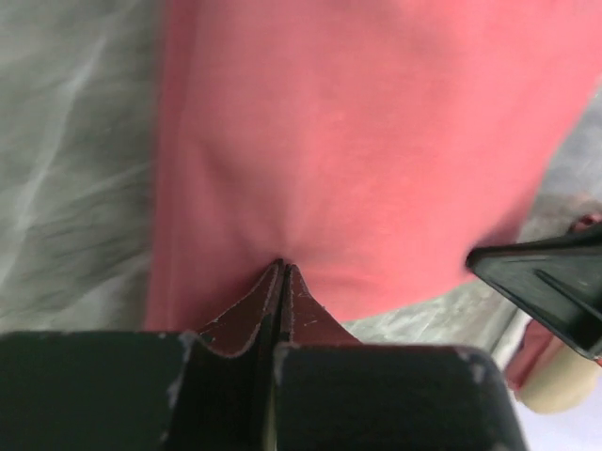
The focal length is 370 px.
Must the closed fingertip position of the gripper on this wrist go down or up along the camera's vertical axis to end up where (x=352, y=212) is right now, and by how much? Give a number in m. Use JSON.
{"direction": "up", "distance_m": 0.024}

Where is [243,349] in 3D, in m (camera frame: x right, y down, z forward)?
(-0.010, 0.022, 0.066)

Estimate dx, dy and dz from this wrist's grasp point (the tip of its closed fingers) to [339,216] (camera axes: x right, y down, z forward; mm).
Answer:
(22, -22, 4)

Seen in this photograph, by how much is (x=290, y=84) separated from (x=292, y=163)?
0.086 ft

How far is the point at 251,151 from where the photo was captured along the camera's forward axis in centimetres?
11.5

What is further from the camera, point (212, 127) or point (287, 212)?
point (287, 212)

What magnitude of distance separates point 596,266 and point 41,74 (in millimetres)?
270

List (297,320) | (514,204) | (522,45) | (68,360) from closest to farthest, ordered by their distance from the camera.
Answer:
(68,360) → (297,320) → (522,45) → (514,204)

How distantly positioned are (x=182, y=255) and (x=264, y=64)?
6.4cm

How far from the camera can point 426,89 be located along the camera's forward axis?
146mm

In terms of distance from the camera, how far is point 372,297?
200 mm

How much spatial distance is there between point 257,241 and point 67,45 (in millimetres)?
79

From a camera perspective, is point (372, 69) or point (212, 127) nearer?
point (212, 127)

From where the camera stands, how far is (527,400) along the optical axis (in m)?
0.463

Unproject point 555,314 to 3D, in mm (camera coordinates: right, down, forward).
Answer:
(157, 53, 223)

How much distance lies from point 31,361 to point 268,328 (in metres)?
0.056

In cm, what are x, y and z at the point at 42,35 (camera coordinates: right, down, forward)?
(-5.4, -4.0, 7.6)

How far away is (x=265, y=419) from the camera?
0.071 meters

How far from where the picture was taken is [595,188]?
0.424 m

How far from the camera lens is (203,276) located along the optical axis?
0.128 metres

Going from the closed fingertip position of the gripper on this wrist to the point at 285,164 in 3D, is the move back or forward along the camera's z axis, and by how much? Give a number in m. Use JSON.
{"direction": "back", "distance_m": 0.024}

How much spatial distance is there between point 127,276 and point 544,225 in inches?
15.61

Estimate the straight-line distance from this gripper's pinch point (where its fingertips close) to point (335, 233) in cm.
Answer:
2.7

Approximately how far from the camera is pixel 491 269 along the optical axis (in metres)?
0.226

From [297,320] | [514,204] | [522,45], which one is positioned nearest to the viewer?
[297,320]

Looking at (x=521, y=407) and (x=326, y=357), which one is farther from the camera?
(x=521, y=407)

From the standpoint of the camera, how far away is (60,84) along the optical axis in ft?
0.268
